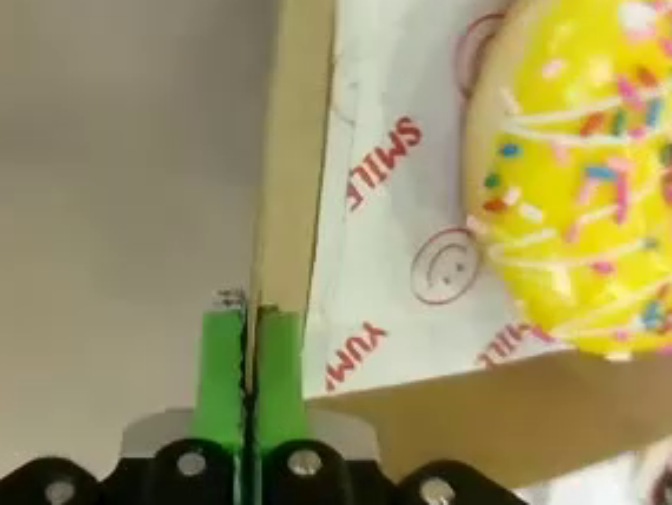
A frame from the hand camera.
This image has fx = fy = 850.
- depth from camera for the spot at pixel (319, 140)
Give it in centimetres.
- 15.1 centimetres
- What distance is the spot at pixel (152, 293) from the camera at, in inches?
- 11.9 inches
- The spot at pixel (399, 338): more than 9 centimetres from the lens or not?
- Yes
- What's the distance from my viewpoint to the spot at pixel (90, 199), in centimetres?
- 28.3 centimetres
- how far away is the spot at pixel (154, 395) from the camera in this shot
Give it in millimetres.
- 324 millimetres
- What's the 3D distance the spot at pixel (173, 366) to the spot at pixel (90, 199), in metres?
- 0.074 metres
